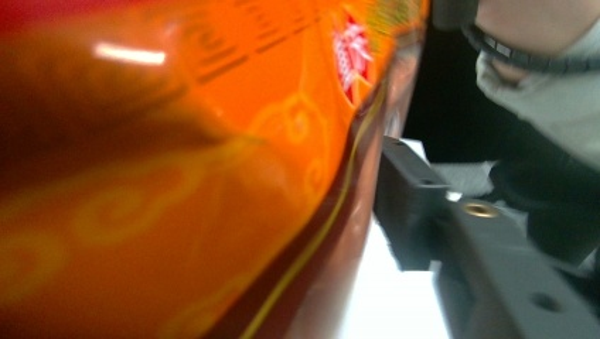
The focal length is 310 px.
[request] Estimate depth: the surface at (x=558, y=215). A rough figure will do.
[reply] 345 millimeters
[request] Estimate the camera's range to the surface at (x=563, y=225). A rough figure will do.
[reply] 336 millimeters
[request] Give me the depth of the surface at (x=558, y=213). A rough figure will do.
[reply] 346 millimeters
